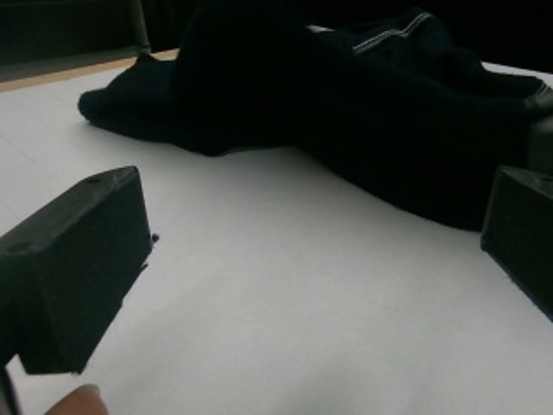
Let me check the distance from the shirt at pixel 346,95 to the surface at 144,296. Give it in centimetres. Close to 15.0 centimeters.
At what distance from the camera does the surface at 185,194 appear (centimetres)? Looks like 22.4 centimeters.
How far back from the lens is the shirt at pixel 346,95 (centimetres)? It's about 21.5 centimeters away.
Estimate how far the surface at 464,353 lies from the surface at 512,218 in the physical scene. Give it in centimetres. That's roughly 8.4 centimeters.
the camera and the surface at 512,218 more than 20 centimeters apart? no
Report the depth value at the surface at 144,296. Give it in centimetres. That's 16.2 centimeters.
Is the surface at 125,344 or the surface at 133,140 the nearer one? Closer: the surface at 125,344
